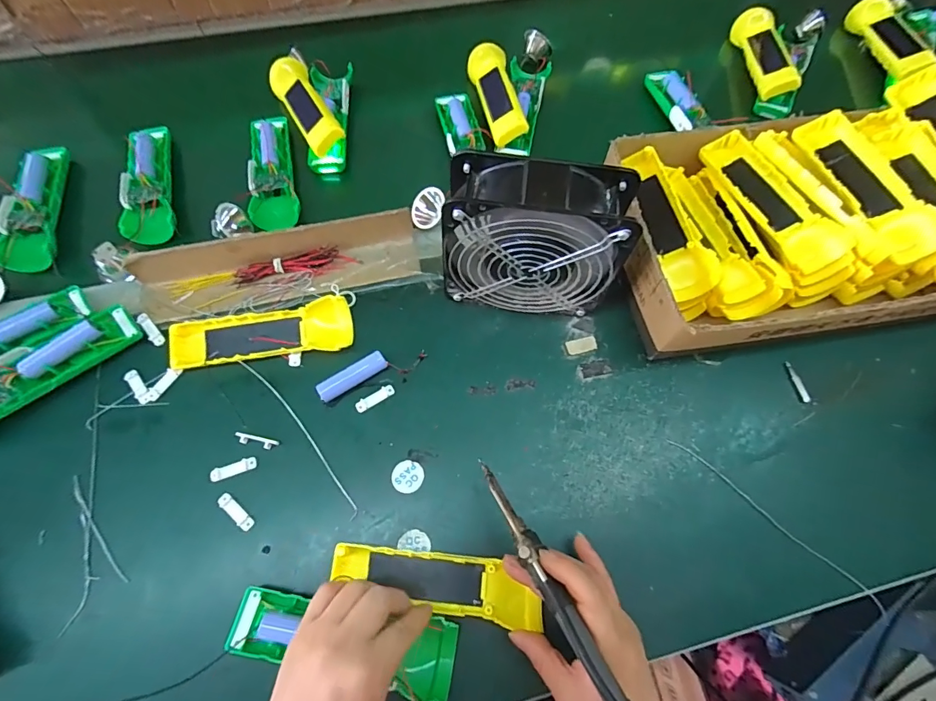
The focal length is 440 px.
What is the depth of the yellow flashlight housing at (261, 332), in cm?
41.5
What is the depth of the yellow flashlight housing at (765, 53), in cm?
59.8
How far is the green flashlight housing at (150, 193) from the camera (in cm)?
49.0
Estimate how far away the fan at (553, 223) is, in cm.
39.2
